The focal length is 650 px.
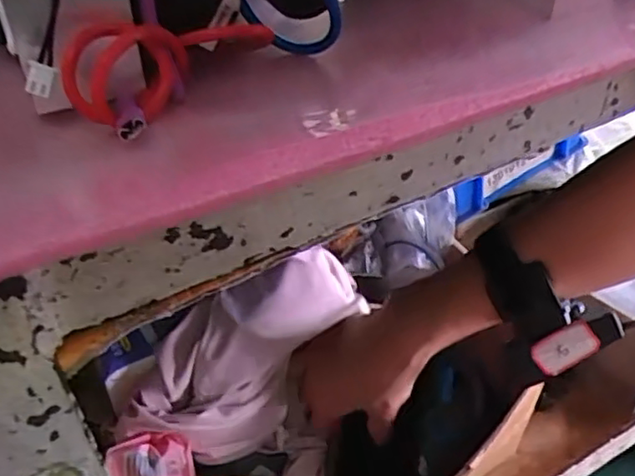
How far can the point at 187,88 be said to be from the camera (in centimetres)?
19.7

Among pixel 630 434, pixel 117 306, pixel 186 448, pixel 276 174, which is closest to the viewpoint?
pixel 276 174

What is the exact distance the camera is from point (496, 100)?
191mm

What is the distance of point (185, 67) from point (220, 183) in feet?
0.180

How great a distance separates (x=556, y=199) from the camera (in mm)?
373

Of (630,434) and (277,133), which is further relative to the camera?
(630,434)

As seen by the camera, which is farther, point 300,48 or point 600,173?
point 600,173

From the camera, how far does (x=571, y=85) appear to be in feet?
0.672

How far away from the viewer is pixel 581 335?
1.291 feet

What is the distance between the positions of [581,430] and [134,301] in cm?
51.6

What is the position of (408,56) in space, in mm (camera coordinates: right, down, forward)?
(30, -60, 217)

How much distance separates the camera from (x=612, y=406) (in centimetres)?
57.8

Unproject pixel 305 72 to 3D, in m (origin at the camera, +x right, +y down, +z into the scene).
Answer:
(-0.004, -0.054, 0.211)

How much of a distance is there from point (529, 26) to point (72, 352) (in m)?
0.194

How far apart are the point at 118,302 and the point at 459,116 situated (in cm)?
11.1

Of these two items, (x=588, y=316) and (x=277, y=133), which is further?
(x=588, y=316)

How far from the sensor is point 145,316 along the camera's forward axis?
7.66 inches

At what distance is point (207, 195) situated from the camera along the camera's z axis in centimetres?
15.8

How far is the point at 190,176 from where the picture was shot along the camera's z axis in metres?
0.160

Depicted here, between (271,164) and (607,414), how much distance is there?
1.721ft

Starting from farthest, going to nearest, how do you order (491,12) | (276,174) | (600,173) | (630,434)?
(630,434), (600,173), (491,12), (276,174)

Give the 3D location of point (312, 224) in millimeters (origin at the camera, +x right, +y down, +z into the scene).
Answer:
(-2, -4, 208)

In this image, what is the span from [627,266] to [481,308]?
0.280 ft
